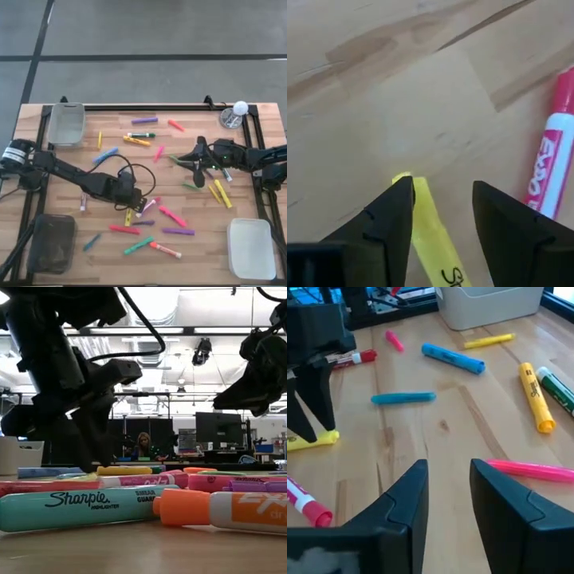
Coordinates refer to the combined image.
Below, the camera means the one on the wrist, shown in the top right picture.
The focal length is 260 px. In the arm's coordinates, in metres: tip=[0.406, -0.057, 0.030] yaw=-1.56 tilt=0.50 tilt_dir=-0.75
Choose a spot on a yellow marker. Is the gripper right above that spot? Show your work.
Yellow marker: at (433, 232)
Where the gripper would land: (431, 186)
Offset right in the image ~ -0.003 m
Offset up in the image ~ -0.020 m
Image right, in the arm's axes = (cos(yaw), sin(yaw)) = (cos(-1.56), sin(-1.56)) = (0.011, -1.000)
Image up, in the arm's axes = (-sin(yaw), cos(yaw)) = (1.000, 0.011)
Move = offset right * image right + offset up * image up = -0.003 * (0.011, -1.000) + (-0.020) * (1.000, 0.011) = (-0.020, 0.003) m
Target = tip + move = (0.406, -0.057) + (-0.020, 0.003) = (0.386, -0.054) m
Distance to move = sqrt((-0.020)**2 + 0.003**2) = 0.02022 m
Lined up (within 0.02 m)? 0.02022 >= 0.02, so no
